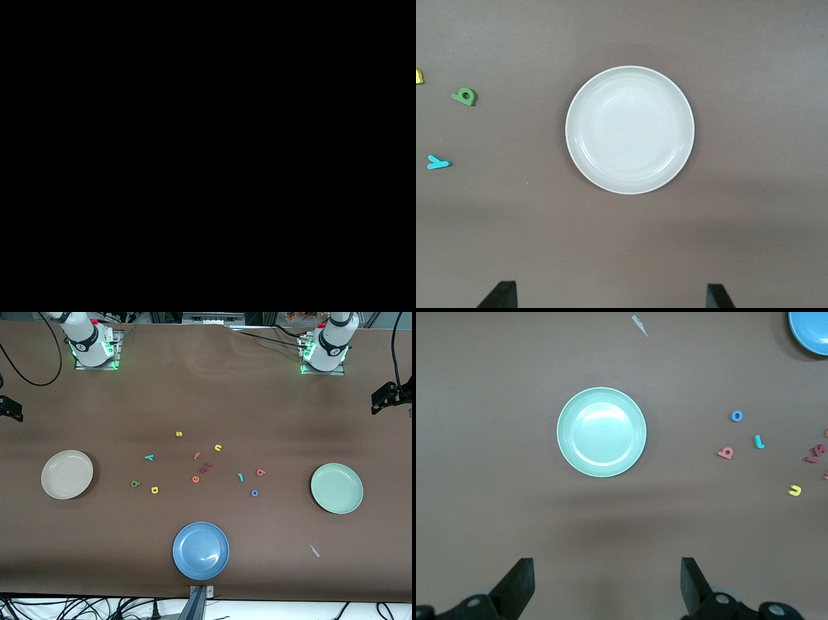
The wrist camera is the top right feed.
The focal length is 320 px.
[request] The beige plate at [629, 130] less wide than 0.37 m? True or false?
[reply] True
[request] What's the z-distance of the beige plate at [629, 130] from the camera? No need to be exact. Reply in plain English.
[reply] The beige plate at [629, 130] sits about 0.51 m away.
